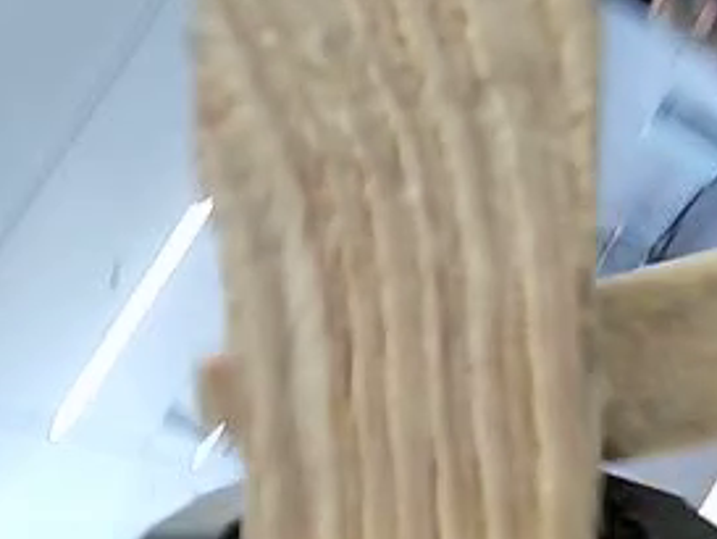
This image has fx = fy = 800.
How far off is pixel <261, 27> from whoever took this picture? 0.086 m
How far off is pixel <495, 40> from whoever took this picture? 0.082 m
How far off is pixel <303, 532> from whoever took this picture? 0.065 m
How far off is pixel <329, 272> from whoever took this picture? 0.076 m
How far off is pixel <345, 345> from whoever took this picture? 0.073 m
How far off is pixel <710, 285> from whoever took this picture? 0.087 m
